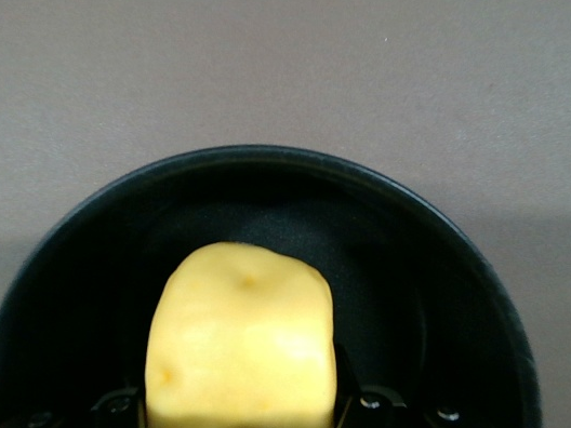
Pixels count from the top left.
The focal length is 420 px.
From the camera's point of view, is the point at (446, 331) or the point at (21, 409) farther away? Answer in a sentence.
=> The point at (446, 331) is further.
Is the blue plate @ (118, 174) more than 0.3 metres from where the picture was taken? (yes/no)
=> I don't see the blue plate anywhere in the frame.
I want to know how far the point at (47, 340) is from the point at (339, 370). Answer in m. Answer in a sentence.
=> The distance is about 0.106 metres.
Is the pot @ (77, 276) nearer than 0.3 metres to the camera or not? (yes/no)
=> yes
